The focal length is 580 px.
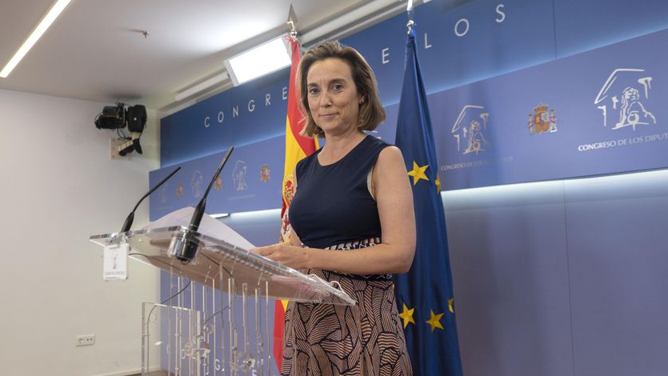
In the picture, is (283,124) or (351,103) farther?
(283,124)

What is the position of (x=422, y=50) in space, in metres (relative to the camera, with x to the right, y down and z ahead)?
(0.48, -0.76, 3.21)

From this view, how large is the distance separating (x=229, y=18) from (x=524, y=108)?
81.8 inches

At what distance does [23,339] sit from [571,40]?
500 centimetres

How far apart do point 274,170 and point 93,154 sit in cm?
250

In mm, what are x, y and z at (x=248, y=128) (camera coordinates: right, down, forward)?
(-689, -480, 4715)

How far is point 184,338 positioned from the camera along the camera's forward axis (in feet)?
3.64

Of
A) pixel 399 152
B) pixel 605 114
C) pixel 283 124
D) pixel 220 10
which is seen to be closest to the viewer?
pixel 399 152

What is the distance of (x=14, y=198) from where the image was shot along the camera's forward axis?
207 inches

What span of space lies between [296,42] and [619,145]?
6.04 feet

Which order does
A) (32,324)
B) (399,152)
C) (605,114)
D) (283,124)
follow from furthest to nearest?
(32,324) → (283,124) → (605,114) → (399,152)

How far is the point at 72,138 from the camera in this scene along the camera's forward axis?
5651 millimetres

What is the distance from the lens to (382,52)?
11.4 feet

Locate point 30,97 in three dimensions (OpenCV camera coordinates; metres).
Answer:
(-2.81, -0.84, 5.43)

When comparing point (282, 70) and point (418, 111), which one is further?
point (282, 70)

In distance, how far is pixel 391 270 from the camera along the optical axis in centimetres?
126

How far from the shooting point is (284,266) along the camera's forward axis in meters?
0.93

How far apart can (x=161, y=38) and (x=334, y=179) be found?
3.16m

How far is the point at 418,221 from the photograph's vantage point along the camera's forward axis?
2.53m

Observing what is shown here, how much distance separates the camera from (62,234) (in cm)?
546

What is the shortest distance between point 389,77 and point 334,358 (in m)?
2.41

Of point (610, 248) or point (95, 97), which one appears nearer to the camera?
point (610, 248)

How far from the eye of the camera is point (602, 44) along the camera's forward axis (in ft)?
7.97
